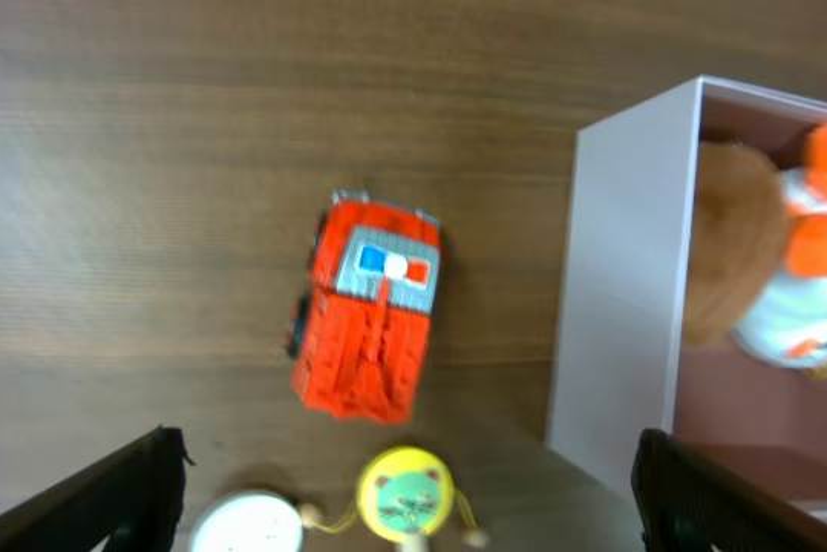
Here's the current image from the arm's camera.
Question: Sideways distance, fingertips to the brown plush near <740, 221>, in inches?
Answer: Maybe 5.8 inches right.

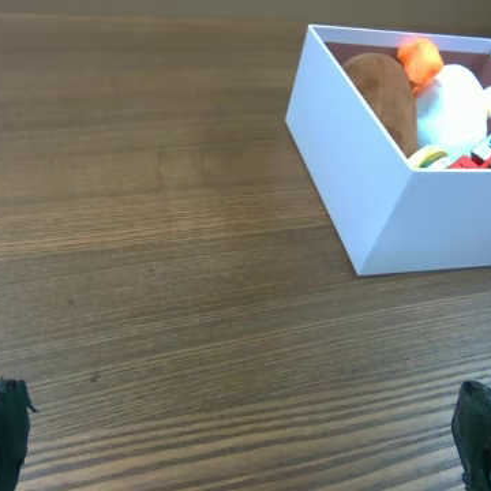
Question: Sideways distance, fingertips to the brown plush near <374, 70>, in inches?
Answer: Maybe 3.8 inches right.

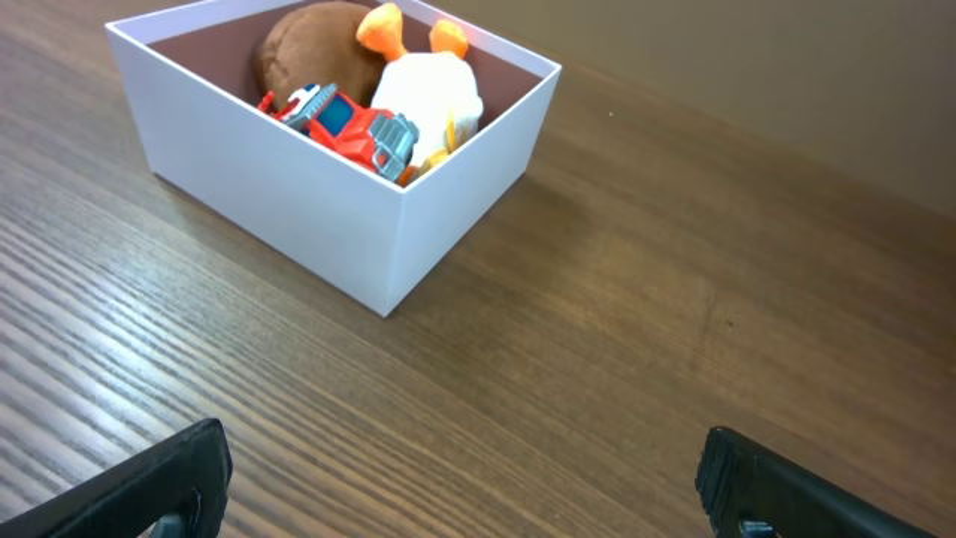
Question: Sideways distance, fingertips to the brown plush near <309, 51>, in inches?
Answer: Maybe 4.2 inches left.

